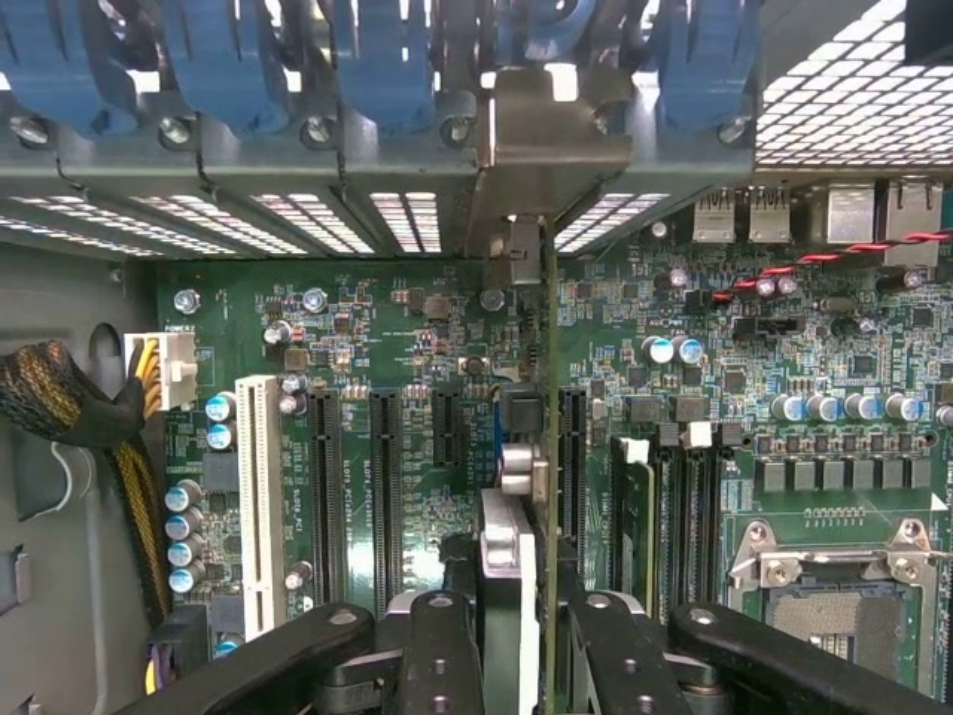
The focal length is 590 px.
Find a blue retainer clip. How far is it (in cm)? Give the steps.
Pixel: (253, 66)
Opposite edges: (175, 75), (274, 52)
Span in the image = sqrt((274 - 175)^2 + (75 - 52)^2) = 102 px
Physical span: about 1.2 cm
Depth = focal length * physical span / span in the image = 590 * 1.2 / 102 = 6.9 cm
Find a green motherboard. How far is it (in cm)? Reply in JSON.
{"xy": [404, 322], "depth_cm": 19.5}
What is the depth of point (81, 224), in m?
0.120
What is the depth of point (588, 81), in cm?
8.3
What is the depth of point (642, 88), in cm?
8.4
